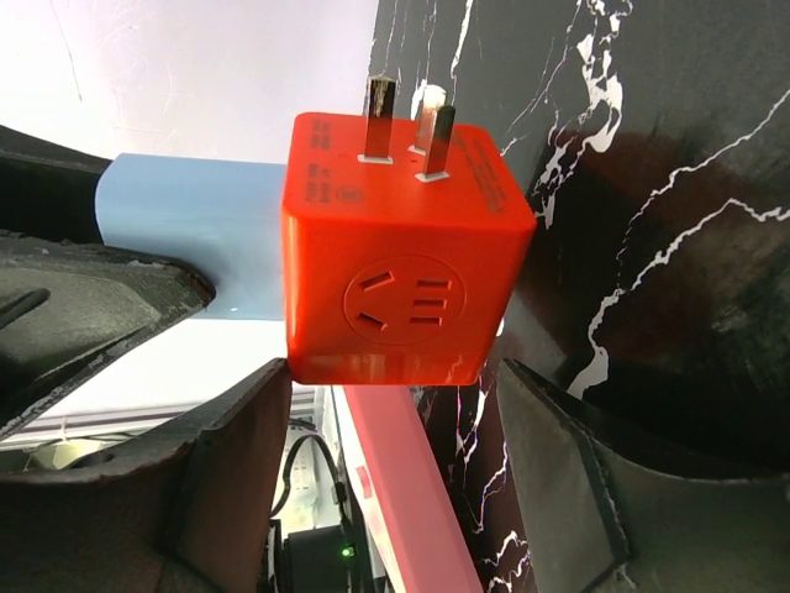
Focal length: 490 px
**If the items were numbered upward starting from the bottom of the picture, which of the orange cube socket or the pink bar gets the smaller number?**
the pink bar

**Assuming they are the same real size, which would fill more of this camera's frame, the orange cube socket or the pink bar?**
the orange cube socket

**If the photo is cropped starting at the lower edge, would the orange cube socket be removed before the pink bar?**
no

